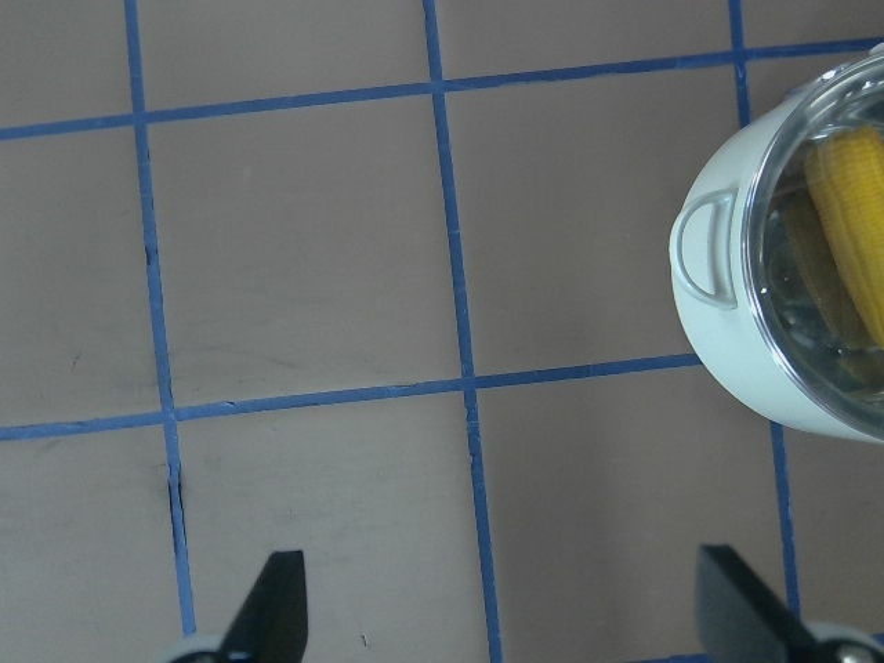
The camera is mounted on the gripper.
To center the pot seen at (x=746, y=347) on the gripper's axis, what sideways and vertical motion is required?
The in-plane displacement from the gripper axis to the pot seen at (x=746, y=347) amounts to 17.2 centimeters to the right and 2.4 centimeters up.
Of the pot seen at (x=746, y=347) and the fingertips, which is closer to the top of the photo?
The pot seen at (x=746, y=347) is closer to the top edge than the fingertips.
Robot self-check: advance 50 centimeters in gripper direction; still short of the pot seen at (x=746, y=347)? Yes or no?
no
